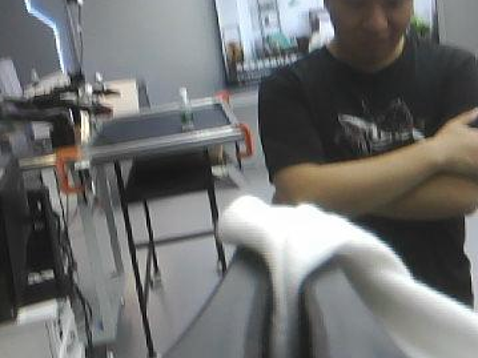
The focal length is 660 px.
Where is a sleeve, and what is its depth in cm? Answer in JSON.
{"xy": [292, 141], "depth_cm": 101.0}
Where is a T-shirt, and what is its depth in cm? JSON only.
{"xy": [324, 111], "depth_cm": 105.2}
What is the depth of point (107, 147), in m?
2.74
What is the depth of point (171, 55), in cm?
570.0
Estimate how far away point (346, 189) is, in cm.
94.3
